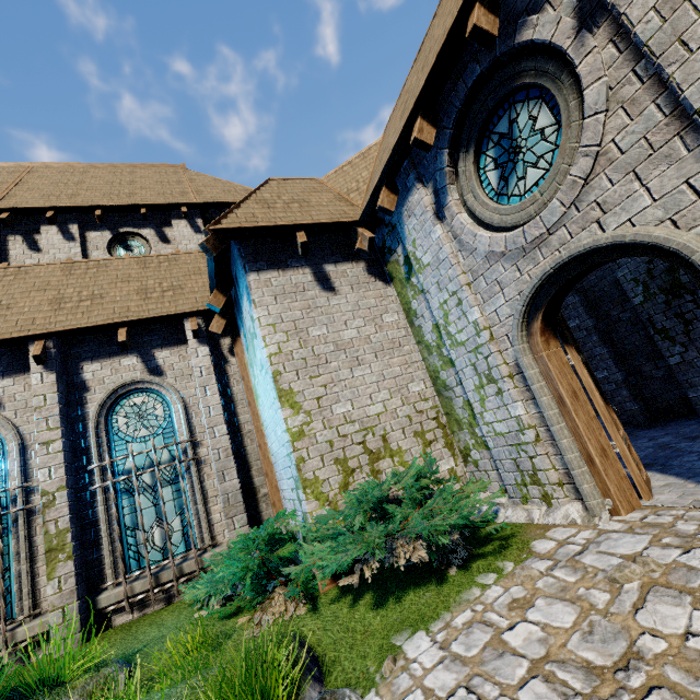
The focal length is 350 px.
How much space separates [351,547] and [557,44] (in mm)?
5704

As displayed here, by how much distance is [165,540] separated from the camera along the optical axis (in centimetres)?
726

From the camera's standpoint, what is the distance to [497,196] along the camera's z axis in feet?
16.1

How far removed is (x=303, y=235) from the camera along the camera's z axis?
655cm

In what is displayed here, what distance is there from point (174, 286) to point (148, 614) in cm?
739

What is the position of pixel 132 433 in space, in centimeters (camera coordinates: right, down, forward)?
(-481, 186, 776)

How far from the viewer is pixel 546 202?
4.12 m

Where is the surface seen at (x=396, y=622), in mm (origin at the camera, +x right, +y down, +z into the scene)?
(521, 3056, 3920)

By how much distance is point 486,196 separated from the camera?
198 inches

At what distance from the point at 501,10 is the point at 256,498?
9.17m

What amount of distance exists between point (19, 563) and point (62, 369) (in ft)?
12.2

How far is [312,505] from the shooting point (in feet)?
18.0

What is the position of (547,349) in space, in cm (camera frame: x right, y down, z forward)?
(257, -1, 456)

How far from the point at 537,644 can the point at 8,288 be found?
12.2m

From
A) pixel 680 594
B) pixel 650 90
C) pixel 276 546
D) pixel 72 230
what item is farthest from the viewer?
pixel 72 230

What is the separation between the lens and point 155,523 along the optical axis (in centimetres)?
731

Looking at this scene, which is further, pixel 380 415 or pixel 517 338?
pixel 380 415

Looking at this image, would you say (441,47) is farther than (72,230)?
No

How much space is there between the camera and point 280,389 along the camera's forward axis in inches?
237

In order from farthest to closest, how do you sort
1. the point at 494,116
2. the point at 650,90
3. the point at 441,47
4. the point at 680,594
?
1. the point at 494,116
2. the point at 441,47
3. the point at 650,90
4. the point at 680,594

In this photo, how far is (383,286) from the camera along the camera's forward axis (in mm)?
7480

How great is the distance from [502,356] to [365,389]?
8.16 feet

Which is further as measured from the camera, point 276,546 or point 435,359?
point 435,359
